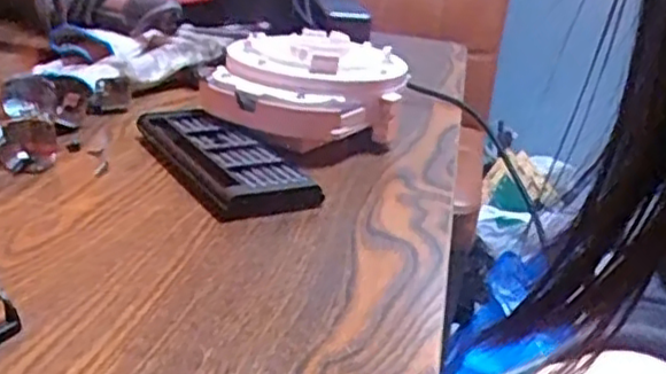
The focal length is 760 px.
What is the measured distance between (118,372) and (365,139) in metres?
0.303

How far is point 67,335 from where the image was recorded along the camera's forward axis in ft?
1.048

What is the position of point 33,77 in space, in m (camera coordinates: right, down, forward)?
(-0.224, -0.082, 0.571)

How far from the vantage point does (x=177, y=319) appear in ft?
1.106

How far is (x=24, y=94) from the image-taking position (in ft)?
1.838

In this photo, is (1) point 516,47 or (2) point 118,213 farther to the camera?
(1) point 516,47

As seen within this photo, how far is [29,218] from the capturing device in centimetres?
41.9

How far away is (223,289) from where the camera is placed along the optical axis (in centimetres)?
36.6

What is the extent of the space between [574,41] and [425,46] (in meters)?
0.917

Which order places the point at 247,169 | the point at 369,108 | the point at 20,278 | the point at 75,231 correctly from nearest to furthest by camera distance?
the point at 20,278 → the point at 75,231 → the point at 247,169 → the point at 369,108

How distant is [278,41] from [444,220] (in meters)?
0.219

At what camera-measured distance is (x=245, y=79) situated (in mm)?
525

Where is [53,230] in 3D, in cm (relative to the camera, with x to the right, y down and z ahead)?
(-15.0, 2.3, 41.0)

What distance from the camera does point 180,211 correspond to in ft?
1.457

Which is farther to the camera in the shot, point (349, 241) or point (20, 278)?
point (349, 241)

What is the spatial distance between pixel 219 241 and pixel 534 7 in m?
1.448

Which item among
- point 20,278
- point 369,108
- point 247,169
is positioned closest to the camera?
point 20,278

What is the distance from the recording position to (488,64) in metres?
1.467

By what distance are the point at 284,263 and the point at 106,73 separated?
0.284m

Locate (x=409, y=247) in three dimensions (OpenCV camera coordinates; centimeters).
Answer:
(4.3, 3.4, 42.5)

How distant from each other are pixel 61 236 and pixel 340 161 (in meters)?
0.204

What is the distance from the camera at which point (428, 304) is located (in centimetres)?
36.9

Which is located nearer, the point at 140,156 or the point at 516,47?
the point at 140,156
